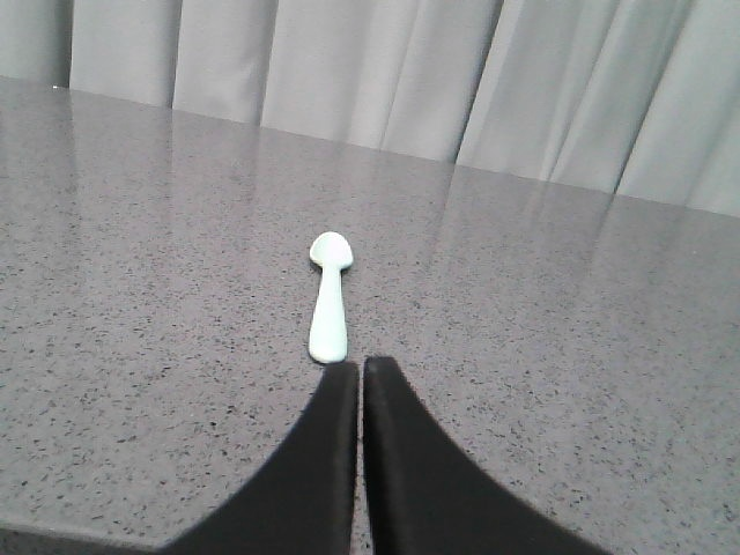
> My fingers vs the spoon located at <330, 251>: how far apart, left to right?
Left by 1.4 cm
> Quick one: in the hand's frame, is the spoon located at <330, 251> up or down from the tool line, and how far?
Down by 8.2 cm
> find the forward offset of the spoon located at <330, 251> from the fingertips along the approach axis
Around 29.2 cm
